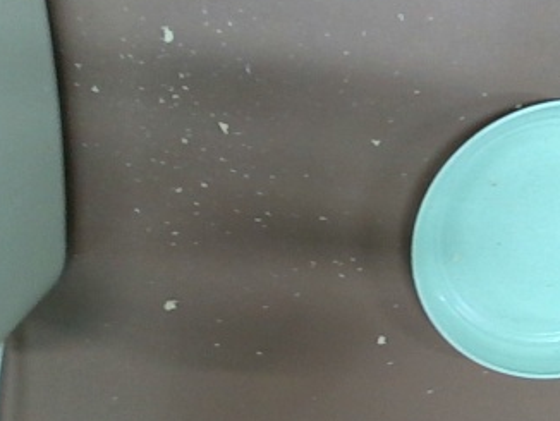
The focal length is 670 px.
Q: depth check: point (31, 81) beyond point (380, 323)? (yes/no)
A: no
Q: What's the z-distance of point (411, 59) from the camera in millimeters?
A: about 411 mm
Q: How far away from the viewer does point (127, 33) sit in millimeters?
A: about 420 mm
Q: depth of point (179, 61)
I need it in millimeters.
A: about 423 mm
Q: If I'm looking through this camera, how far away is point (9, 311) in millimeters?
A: about 385 mm
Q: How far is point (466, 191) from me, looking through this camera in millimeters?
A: about 431 mm
